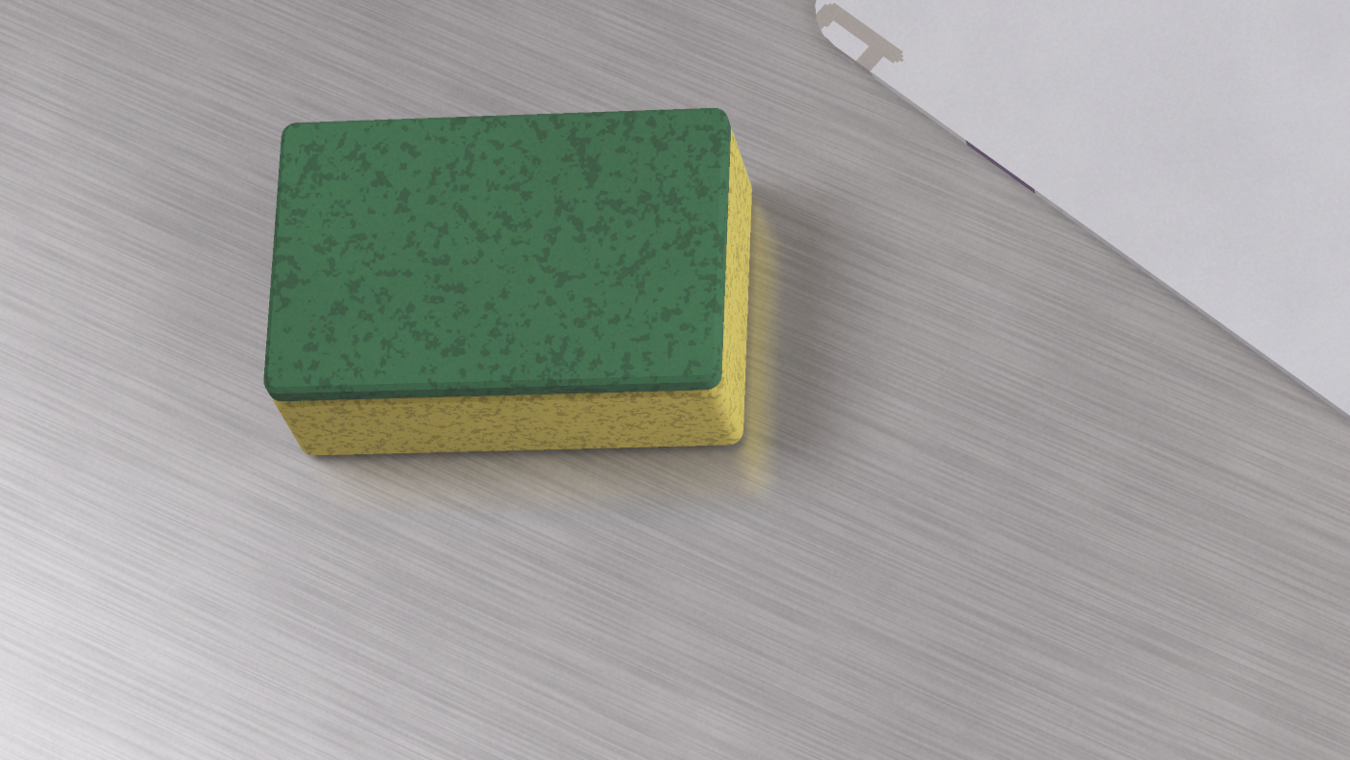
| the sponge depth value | 42 in |
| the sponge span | 4 in |
